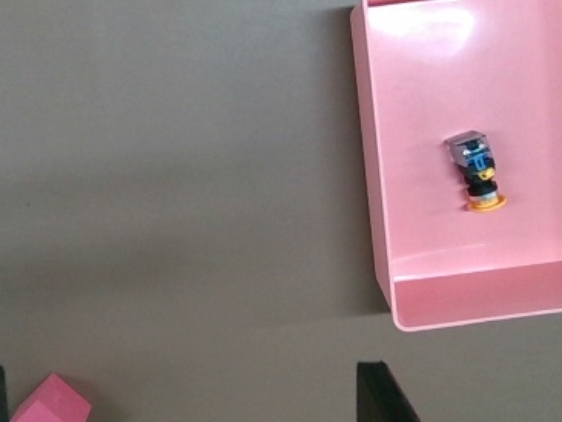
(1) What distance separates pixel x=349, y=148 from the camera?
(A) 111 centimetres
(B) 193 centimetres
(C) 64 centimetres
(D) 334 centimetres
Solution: C
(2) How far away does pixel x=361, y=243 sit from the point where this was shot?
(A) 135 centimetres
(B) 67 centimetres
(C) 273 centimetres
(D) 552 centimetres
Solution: B
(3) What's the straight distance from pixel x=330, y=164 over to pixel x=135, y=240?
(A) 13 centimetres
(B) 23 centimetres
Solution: B
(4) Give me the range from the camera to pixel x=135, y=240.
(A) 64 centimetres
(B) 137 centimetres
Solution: A
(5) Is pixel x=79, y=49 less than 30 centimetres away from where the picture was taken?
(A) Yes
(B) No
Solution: B
